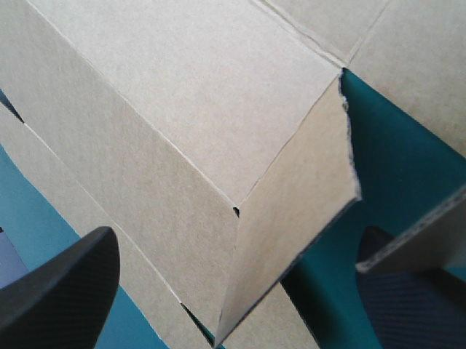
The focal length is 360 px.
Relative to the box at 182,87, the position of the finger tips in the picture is lower.
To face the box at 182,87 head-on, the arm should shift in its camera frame up.
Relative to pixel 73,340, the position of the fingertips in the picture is higher.
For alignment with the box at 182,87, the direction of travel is left.
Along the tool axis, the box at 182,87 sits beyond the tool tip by 4.4in.
